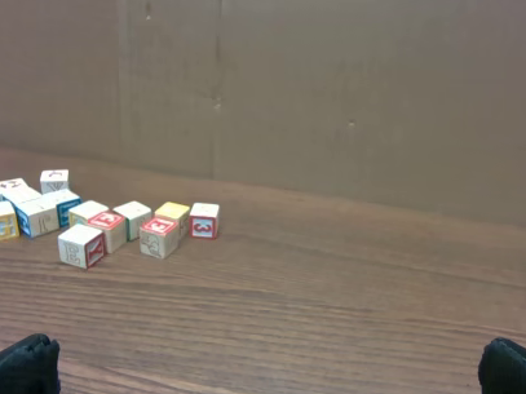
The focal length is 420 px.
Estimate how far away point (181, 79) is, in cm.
59.0
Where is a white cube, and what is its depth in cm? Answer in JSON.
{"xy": [82, 249], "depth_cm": 39.7}
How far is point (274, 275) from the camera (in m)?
0.432
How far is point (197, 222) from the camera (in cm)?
47.3
